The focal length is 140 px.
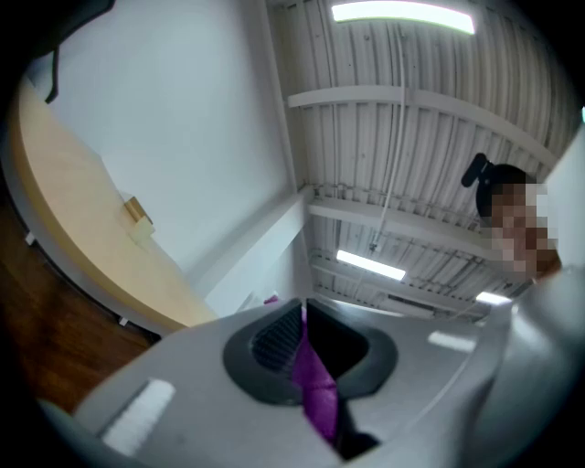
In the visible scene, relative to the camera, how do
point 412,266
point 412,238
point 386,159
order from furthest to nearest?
point 412,266 > point 412,238 > point 386,159

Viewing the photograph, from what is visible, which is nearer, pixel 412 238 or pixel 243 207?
pixel 243 207

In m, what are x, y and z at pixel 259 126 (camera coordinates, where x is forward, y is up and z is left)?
(1.308, 1.200, 0.458)

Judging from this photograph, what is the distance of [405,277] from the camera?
8.294ft

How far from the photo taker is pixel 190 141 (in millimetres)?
820

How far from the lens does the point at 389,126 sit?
121.5 cm

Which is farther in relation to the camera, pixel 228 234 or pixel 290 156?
pixel 290 156

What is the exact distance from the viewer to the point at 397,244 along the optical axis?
86.10 inches

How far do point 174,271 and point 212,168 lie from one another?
91.7 centimetres

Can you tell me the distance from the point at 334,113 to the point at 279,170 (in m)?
1.059

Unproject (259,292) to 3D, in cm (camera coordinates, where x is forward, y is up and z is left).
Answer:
(178.4, -83.6, 56.0)

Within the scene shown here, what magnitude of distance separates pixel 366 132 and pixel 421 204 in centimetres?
125.5

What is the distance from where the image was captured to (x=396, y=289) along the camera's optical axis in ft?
8.795

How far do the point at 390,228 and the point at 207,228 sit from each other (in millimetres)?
2238

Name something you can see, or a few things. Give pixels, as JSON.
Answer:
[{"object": "cloth", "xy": [315, 395]}]

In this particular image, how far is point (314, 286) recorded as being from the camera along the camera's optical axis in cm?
466.2

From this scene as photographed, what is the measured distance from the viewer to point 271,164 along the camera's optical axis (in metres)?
1.637

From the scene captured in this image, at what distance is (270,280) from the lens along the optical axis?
232.5 centimetres
